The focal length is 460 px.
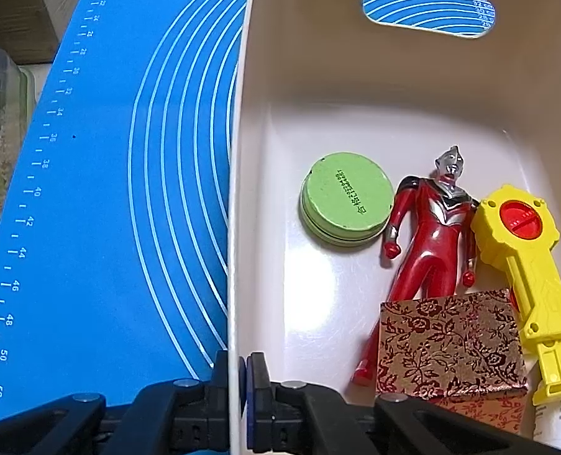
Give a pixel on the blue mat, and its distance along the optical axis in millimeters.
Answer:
[117, 156], 261 millimeters

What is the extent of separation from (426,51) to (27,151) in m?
0.254

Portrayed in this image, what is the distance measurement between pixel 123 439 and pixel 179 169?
0.671ft

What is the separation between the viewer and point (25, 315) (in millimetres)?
216

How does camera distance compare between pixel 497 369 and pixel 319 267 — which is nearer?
pixel 497 369

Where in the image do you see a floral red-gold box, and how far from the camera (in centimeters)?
(453,349), 18.4 centimeters

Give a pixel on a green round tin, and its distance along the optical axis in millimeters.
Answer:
(345, 203), 236 millimeters

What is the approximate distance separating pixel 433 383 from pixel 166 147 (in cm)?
19.4

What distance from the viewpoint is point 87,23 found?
313mm

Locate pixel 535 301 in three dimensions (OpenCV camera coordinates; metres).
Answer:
(0.119, 0.032, 0.191)

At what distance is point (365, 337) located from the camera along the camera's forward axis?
0.742ft

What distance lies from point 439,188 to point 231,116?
131 mm

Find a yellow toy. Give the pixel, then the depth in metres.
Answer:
(527, 268), 0.202 metres

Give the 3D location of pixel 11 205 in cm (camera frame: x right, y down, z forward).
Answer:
(-15.9, -1.5, 24.3)

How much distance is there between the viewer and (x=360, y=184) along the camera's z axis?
0.794ft

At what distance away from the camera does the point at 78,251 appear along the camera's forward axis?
0.234 m

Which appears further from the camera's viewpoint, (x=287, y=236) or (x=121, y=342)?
(x=287, y=236)

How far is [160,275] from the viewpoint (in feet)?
0.762

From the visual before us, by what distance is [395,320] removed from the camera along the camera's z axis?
0.645 feet

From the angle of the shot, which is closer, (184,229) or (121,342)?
(121,342)

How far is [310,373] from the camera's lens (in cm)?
21.6

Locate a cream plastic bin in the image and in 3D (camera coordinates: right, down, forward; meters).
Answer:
[552, 94], at (0.172, -0.085, 0.248)
